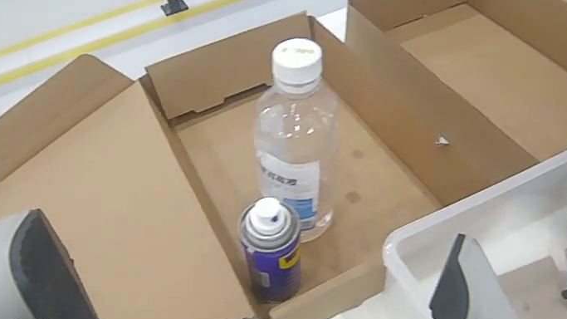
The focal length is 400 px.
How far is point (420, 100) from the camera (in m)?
0.429
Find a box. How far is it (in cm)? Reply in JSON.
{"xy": [144, 175], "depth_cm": 36.8}
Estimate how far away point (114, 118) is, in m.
0.421
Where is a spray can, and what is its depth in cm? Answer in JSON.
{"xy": [270, 227], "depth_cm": 26.4}
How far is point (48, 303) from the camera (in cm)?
10.1
